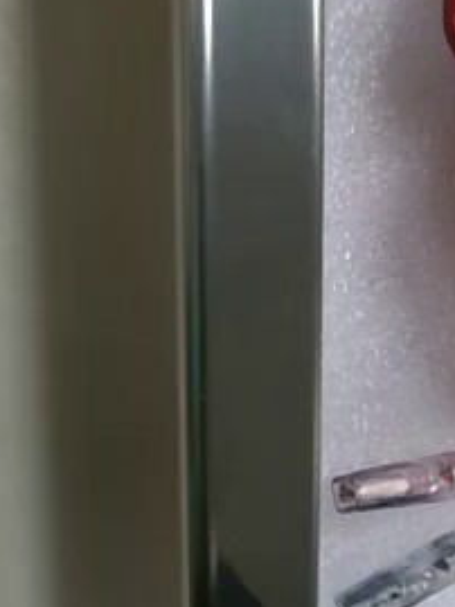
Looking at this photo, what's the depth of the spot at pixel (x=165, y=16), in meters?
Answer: 0.112 m from the camera.
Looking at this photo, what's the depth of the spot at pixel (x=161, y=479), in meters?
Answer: 0.116 m from the camera.
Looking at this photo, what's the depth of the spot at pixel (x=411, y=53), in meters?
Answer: 0.125 m from the camera.
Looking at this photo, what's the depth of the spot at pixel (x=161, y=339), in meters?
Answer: 0.114 m from the camera.
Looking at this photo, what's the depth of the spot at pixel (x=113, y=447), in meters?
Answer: 0.113 m from the camera.
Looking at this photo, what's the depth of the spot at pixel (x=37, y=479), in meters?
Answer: 0.109 m from the camera.
